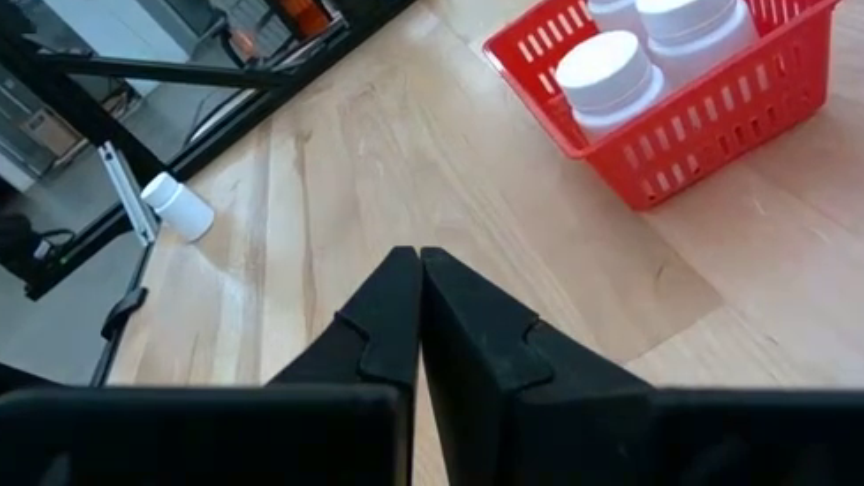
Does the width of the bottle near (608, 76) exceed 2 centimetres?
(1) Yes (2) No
(1) Yes

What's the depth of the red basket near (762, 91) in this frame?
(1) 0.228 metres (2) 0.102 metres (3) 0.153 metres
(1) 0.228 metres

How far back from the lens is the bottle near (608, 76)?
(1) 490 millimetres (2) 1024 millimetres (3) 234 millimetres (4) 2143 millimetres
(3) 234 millimetres

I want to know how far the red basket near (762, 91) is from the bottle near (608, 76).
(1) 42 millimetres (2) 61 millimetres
(2) 61 millimetres

